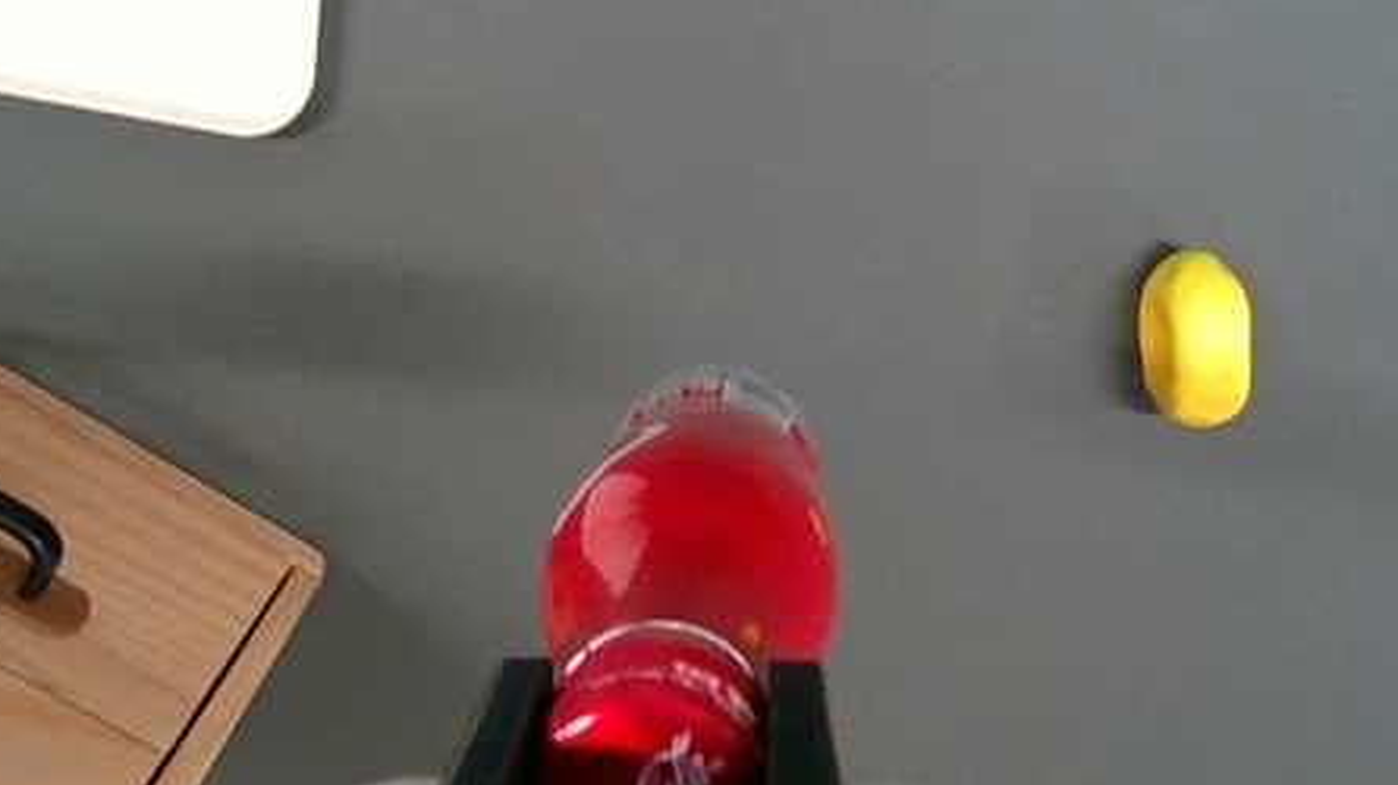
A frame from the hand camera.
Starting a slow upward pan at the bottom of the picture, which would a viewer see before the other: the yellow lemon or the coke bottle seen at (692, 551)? The coke bottle
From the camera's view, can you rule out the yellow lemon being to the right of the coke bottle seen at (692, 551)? No
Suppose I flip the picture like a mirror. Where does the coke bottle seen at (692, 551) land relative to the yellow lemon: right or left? Right
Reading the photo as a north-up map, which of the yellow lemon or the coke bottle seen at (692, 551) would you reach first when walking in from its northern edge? The yellow lemon
